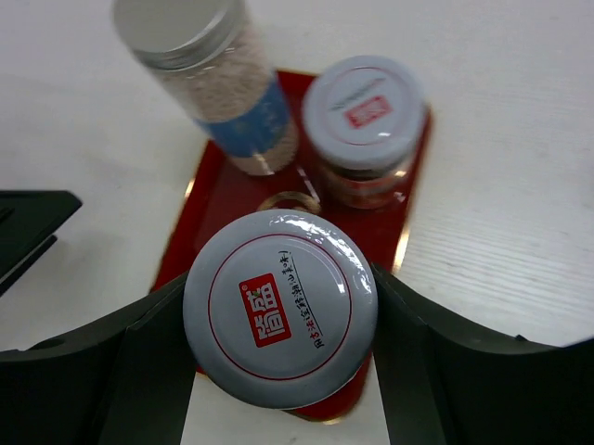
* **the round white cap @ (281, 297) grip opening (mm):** 59
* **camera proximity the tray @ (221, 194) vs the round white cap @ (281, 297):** round white cap
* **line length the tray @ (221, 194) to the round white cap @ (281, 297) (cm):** 19.9
